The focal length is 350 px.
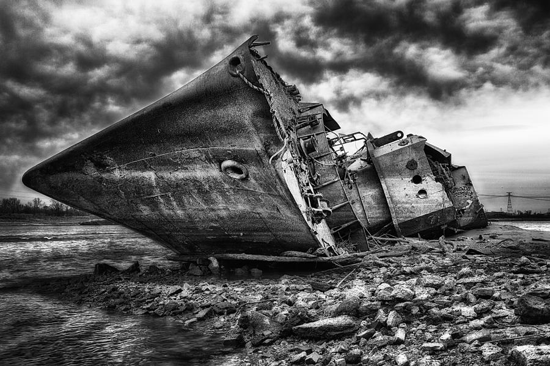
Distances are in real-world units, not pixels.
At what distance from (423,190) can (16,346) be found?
27.6 ft

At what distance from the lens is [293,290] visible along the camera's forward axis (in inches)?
201

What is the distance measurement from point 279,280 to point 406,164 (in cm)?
485

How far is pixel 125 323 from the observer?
462cm

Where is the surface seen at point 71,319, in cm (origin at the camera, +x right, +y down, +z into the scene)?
(-288, 194, 493)

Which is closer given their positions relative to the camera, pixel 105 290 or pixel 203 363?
pixel 203 363

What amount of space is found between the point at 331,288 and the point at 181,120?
3.92 meters

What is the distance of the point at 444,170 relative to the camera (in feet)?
33.1

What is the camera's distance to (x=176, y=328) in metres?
4.33

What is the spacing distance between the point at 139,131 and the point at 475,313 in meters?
5.99

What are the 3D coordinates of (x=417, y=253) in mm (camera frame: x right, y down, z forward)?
(2819, 1407, 6914)

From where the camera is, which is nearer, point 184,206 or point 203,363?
point 203,363

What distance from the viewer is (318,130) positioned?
28.4 feet

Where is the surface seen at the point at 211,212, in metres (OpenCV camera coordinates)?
(-1.23, 0.57, 6.75)

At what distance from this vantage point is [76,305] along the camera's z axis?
5.74 metres

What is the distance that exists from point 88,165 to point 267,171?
3787 millimetres

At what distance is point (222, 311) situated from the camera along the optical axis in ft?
15.0

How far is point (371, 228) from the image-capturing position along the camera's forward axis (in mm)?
8984

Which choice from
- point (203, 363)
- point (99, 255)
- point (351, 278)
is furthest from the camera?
point (99, 255)

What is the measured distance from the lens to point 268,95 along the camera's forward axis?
6047 mm

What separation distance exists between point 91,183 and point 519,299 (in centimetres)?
737

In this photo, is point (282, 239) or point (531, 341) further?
point (282, 239)

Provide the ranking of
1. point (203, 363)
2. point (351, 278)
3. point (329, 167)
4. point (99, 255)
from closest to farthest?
point (203, 363) → point (351, 278) → point (329, 167) → point (99, 255)
